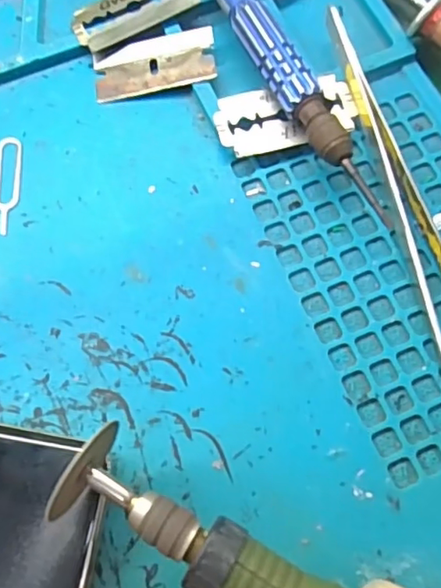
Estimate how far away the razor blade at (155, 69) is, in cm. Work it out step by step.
Edges: (96, 81), (213, 56)
Physical size ≈ 3.8 cm
Size in pixels = √((213 - 96)² + (81 - 56)²) = 120 px
Focal length ≈ 560 px
Depth = focal length × physical size / size in pixels = 560 × 3.8 / 120 = 17.7 cm
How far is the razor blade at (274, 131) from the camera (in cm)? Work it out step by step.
Edges: (216, 131), (354, 102)
Physical size ≈ 4.3 cm
Size in pixels = √((354 - 216)² + (131 - 102)²) = 141 px
Depth = focal length × physical size / size in pixels = 560 × 4.3 / 141 = 17.1 cm
